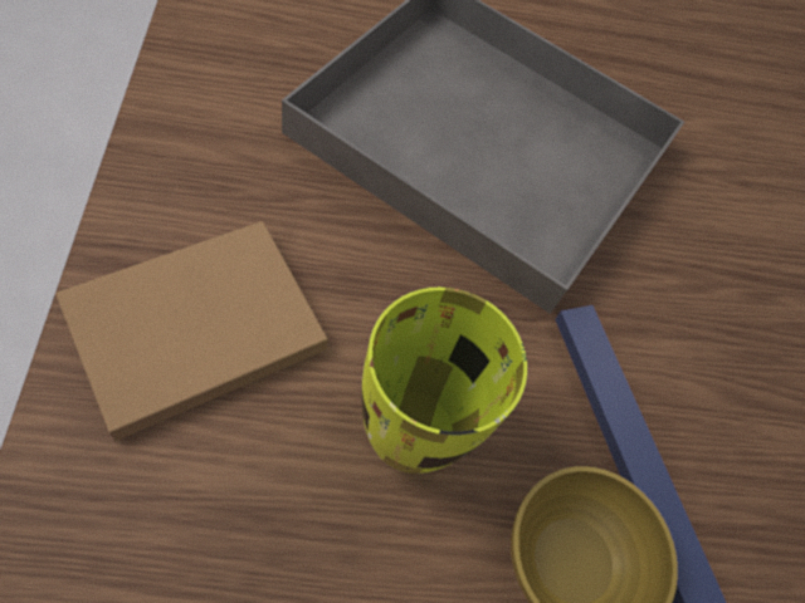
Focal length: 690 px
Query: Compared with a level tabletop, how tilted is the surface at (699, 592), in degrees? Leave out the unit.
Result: 0
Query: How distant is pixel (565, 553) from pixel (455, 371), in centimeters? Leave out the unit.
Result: 15
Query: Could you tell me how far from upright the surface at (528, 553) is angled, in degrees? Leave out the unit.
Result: 49
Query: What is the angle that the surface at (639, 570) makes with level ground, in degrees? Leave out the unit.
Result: 50
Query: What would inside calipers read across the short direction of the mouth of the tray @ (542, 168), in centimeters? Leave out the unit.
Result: 24
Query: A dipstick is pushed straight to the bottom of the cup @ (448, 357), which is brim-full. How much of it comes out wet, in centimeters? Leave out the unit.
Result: 13
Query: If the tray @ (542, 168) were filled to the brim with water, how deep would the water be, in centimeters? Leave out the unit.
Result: 4
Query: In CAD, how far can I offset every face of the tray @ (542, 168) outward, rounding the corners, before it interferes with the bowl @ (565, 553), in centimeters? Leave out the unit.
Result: 14
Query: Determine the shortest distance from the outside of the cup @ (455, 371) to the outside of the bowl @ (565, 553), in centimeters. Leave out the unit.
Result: 5
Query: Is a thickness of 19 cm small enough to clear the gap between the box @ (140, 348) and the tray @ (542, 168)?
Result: nope
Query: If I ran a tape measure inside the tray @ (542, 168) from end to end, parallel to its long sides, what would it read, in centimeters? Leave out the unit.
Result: 28
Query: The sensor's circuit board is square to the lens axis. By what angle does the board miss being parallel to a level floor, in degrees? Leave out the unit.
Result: 30
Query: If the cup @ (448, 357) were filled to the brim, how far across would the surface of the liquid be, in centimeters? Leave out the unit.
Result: 9
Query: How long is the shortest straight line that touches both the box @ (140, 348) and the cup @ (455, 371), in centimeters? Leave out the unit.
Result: 5
